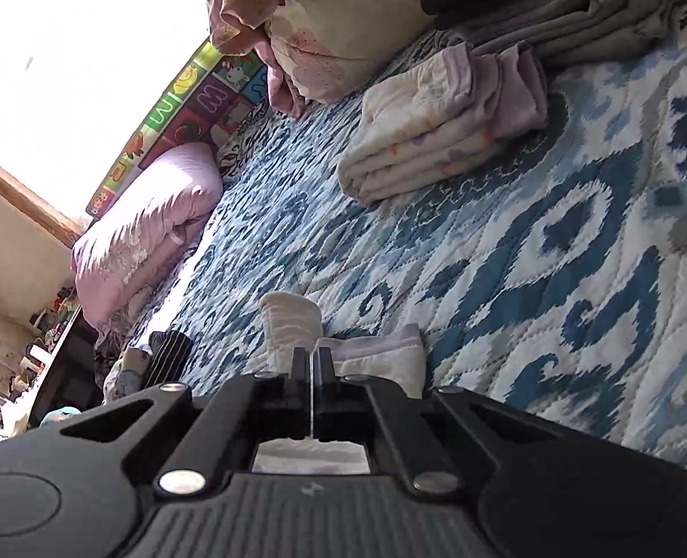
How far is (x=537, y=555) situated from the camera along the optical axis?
1.64 inches

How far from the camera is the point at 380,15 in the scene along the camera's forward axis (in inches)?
26.05

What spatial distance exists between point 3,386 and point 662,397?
7.463ft

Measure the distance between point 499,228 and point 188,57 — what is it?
1.697 m

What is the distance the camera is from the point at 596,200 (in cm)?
23.8

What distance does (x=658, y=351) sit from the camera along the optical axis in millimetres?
162

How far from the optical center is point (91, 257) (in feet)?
4.179

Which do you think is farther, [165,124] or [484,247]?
[165,124]

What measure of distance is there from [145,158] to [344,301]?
1.570 metres

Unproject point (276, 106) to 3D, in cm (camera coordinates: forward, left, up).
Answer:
(115.6, 18.7, 49.2)

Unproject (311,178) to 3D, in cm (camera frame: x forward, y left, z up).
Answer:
(71.7, 5.3, 16.9)

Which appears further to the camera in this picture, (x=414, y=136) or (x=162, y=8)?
(x=162, y=8)

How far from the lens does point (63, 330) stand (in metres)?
1.644

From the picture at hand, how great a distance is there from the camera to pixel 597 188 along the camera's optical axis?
242 mm

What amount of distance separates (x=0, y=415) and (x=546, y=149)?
82.51 inches

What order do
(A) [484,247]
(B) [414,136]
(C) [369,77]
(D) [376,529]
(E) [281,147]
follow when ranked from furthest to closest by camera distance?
(E) [281,147] → (C) [369,77] → (B) [414,136] → (A) [484,247] → (D) [376,529]

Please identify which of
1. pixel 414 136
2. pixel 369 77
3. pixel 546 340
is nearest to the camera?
pixel 546 340

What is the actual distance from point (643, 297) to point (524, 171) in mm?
163

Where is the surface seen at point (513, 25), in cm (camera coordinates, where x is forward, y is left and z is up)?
(33.4, -16.6, 23.5)

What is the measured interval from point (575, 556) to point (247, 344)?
502 millimetres

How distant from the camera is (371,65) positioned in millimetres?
786

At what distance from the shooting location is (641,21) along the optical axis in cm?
24.1

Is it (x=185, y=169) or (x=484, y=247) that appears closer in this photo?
(x=484, y=247)
